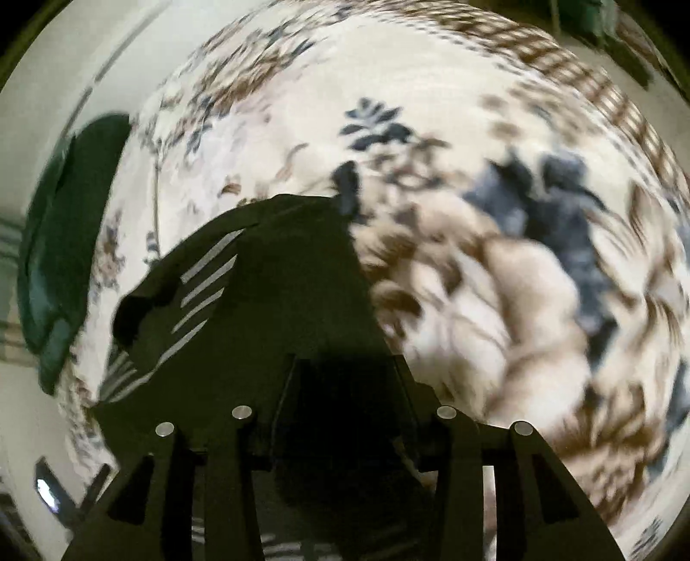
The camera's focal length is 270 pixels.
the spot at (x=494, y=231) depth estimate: 144 millimeters
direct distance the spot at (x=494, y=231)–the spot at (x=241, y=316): 181 millimeters
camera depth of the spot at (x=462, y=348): 138 millimeters
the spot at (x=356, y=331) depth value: 153 millimeters
